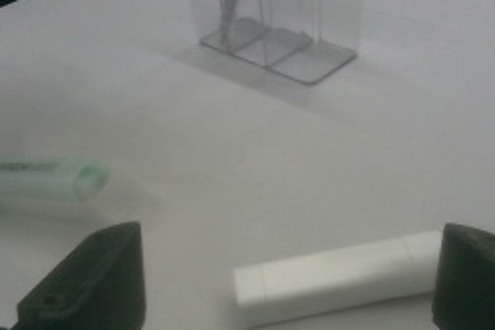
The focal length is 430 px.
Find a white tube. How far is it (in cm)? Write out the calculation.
Position in the image: (289, 289)
Opposite edges: (335, 251), (346, 306)
Size in pixels = sqrt((346 - 335)^2 + (306 - 251)^2) = 56 px
True size: about 2.2 cm
Depth = focal length * true size / size in pixels = 430 * 2.2 / 56 = 16.9 cm
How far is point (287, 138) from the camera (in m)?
0.267
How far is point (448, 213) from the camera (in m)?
0.213
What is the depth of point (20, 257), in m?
0.224
